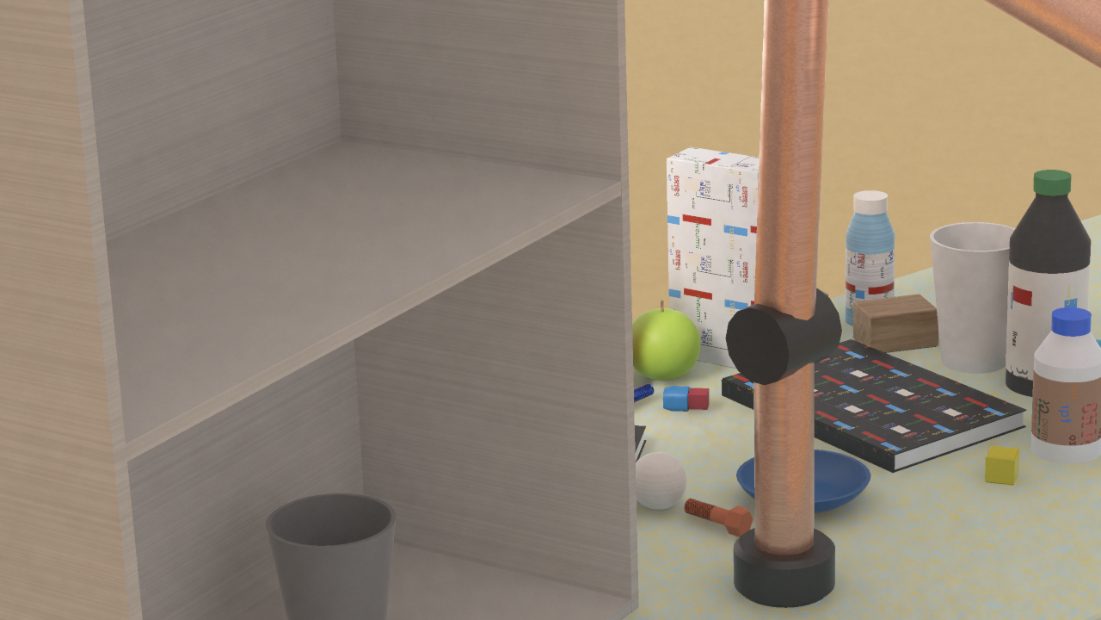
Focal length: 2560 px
Give me the depth of the bottle at (1067, 391).
A. 6.4 feet
B. 14.8 feet
C. 9.8 feet
A

Give me the depth of the plug at (685, 398).
A. 6.9 feet
B. 3.5 feet
A

Give me the depth of the book at (893, 408).
A. 6.8 feet
B. 4.8 feet
A

Give me the depth of the surface at (119, 168).
A. 5.2 feet
B. 2.6 feet
C. 1.3 feet
A

